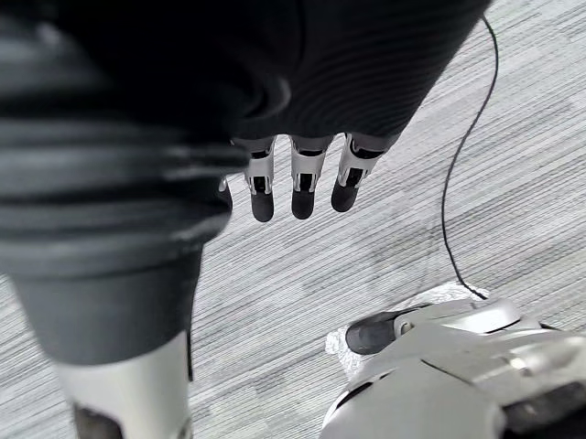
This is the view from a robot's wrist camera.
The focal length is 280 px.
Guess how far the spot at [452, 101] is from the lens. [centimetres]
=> 55.7 centimetres.
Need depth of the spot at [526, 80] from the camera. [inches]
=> 20.8 inches.
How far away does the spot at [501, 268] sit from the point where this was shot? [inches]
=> 19.7 inches.
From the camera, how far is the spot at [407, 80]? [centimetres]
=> 7.1 centimetres.
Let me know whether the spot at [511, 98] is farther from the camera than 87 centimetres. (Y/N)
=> N.
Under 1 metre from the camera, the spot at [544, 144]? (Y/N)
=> Y.
